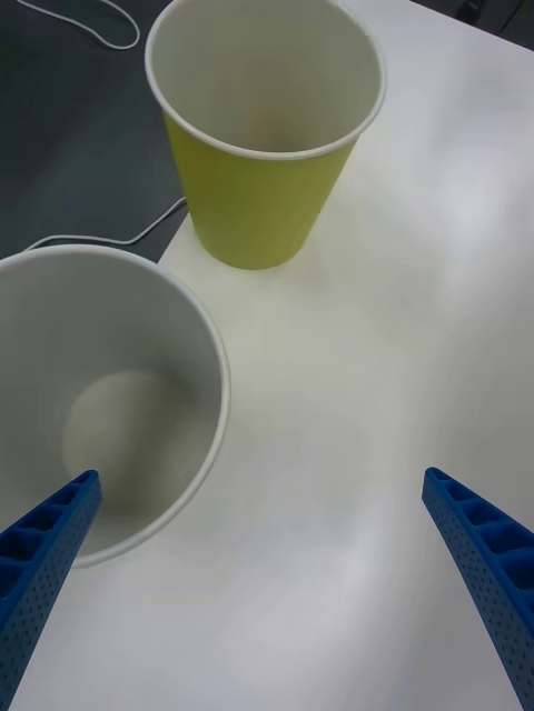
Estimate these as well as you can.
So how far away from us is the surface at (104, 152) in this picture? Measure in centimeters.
approx. 152.5 cm
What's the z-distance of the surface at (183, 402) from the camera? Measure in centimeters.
approx. 49.8 cm
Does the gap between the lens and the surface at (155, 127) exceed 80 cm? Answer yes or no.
yes
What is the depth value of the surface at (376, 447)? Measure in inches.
approx. 20.5 in
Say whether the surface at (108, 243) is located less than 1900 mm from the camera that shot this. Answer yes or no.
yes
